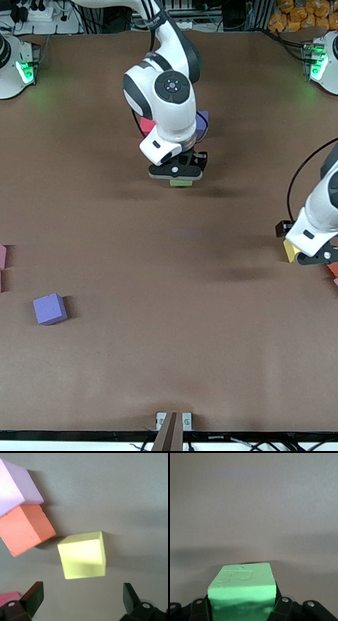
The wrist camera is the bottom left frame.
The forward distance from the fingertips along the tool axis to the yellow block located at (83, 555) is 4 centimeters.
